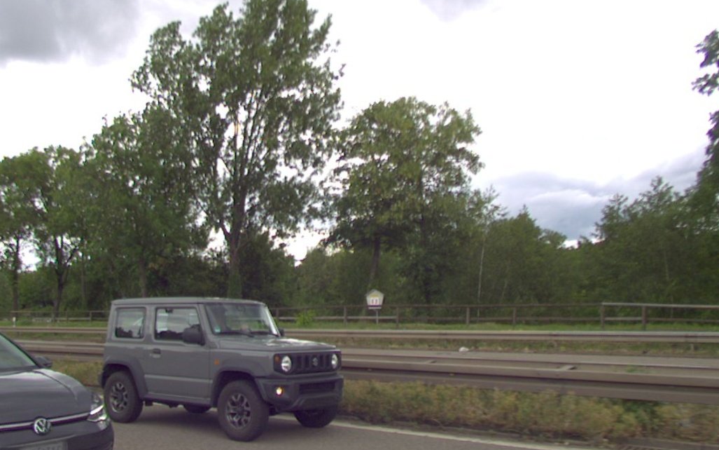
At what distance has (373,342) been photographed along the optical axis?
28.2 m

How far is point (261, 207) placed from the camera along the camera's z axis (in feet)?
127

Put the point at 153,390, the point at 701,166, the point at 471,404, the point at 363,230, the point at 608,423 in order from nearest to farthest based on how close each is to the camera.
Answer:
the point at 608,423, the point at 153,390, the point at 471,404, the point at 701,166, the point at 363,230

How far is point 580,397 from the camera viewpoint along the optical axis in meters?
8.96

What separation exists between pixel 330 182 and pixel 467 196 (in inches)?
382

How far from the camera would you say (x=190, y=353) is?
8857 mm

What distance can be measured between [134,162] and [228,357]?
29.5 metres

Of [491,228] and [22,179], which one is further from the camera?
[22,179]

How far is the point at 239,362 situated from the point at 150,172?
28.2m

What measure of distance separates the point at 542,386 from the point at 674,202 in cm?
2812

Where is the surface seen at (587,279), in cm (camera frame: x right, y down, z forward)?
(1072, 261, 3495)

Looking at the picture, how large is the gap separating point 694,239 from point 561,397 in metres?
26.3

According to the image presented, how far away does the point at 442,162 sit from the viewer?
109 ft

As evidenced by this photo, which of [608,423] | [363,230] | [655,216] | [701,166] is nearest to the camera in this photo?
[608,423]

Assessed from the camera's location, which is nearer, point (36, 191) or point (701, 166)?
point (701, 166)

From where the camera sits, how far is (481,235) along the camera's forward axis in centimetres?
3431

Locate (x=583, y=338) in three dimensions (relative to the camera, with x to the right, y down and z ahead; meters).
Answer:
(7.28, 3.68, 23.89)

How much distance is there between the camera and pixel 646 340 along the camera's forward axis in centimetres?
2297

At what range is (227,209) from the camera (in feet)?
124

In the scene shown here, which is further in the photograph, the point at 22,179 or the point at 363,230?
the point at 22,179

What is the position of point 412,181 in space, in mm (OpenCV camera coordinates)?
(2447, -1960, 34305)

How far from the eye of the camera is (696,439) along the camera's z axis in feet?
25.6

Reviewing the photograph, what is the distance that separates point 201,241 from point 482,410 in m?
39.1
